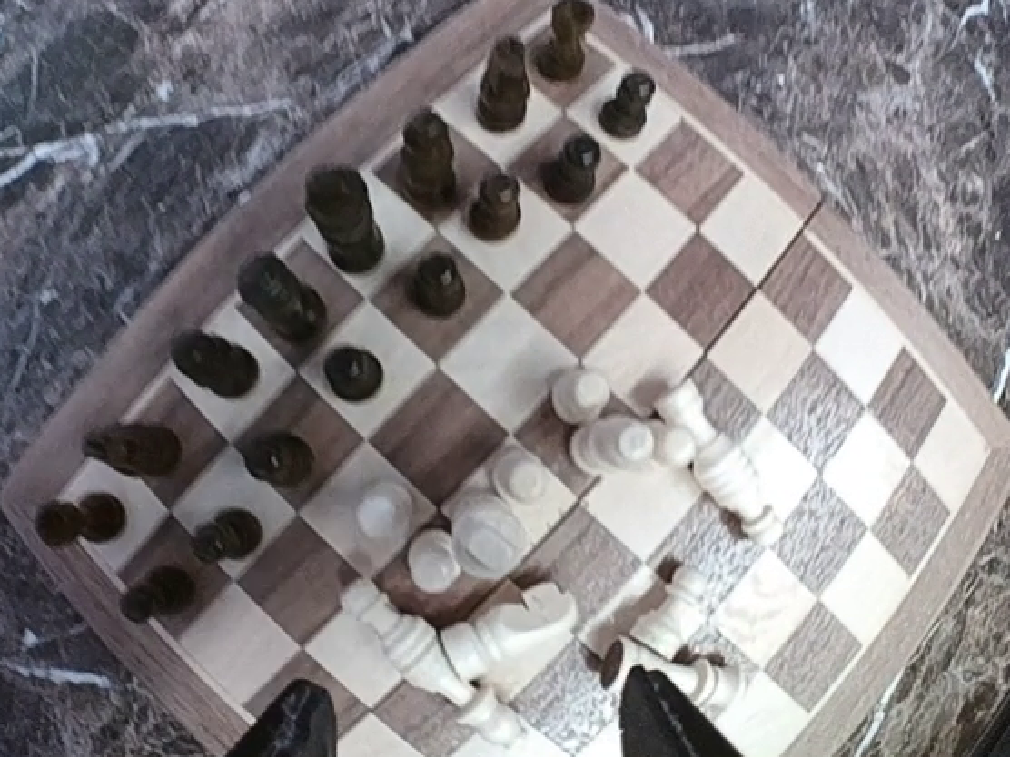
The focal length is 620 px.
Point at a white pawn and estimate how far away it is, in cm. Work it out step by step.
Position in the image: (611, 445)
Endpoints: (608, 417), (615, 471)
Apparent span = √((615 − 608)² + (471 − 417)²) = 54 px
Actual span ≈ 1.4 cm
Distance from the camera = focal length × actual span ÷ apparent span = 620 × 1.4 ÷ 54 = 16.1 cm
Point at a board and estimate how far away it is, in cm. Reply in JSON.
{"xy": [707, 265], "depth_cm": 19.1}
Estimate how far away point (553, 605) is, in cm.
16.5
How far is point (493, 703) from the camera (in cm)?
16.3
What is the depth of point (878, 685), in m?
0.174
